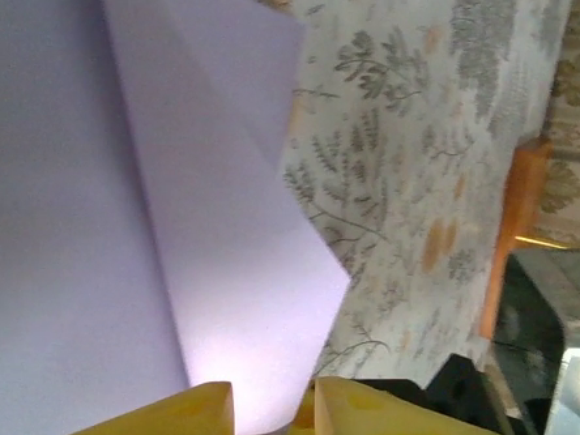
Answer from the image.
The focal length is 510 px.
the paper near x=144, y=204–the point at x=204, y=218 distance (centimetres): 1.7
camera depth of the paper near x=144, y=204 (centimetres): 12.8
Distance (the point at x=329, y=372, the point at x=144, y=418) (centimetres): 19.0
the point at x=82, y=105–the point at x=477, y=63 distance (centimetres): 30.5
depth reading for the point at x=329, y=372 (centimetres): 25.4
the point at x=506, y=308 depth estimate (centimetres): 15.9
